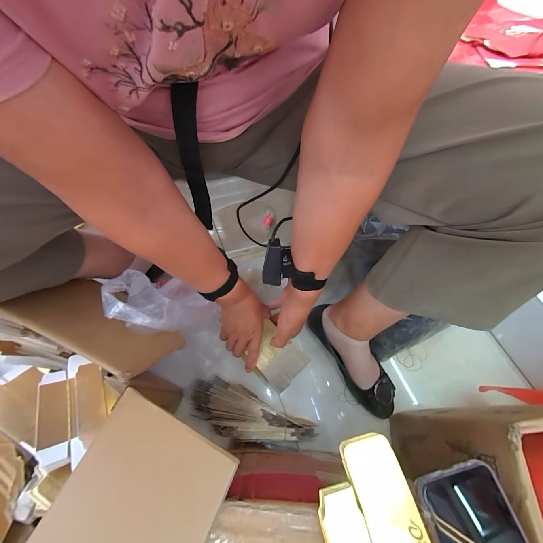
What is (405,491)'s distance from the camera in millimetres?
220

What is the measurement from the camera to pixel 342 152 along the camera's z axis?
237 millimetres

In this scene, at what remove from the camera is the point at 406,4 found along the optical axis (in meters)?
0.137

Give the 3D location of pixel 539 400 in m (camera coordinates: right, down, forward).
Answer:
(0.524, 0.252, 0.497)

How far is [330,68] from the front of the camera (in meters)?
0.196

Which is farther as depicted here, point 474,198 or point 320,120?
point 474,198

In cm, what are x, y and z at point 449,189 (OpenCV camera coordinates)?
(18.4, -8.4, 26.3)

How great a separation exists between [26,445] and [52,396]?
62 mm

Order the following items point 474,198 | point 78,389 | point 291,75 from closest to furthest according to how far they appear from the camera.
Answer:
point 474,198, point 291,75, point 78,389

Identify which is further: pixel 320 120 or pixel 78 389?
pixel 78 389

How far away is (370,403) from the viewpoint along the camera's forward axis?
0.501 m

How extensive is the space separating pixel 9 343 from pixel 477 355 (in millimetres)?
1028

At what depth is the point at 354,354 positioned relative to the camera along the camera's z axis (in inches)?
20.15

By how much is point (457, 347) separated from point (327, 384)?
1.247 feet

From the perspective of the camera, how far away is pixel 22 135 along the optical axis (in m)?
0.160

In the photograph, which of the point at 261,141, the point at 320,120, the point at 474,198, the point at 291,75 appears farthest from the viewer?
the point at 261,141

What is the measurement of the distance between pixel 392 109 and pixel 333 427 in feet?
1.836

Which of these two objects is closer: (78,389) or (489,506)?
(489,506)

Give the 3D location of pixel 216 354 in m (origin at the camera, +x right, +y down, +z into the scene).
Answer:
(-0.122, 0.185, 0.565)

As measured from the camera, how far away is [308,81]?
0.300 metres

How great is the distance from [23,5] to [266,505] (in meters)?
0.376

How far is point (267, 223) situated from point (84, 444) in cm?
59.4

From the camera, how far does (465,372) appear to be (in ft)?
2.122
